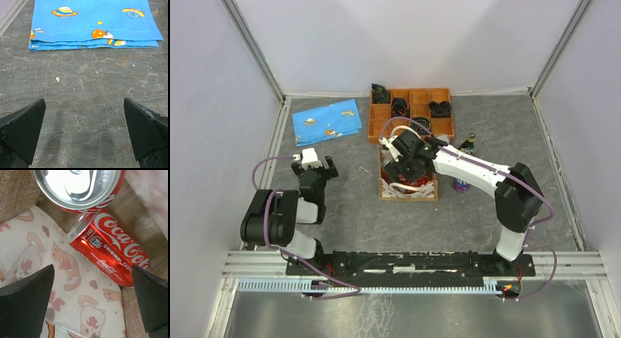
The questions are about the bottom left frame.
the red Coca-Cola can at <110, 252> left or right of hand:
right
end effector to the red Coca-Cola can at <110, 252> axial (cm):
2
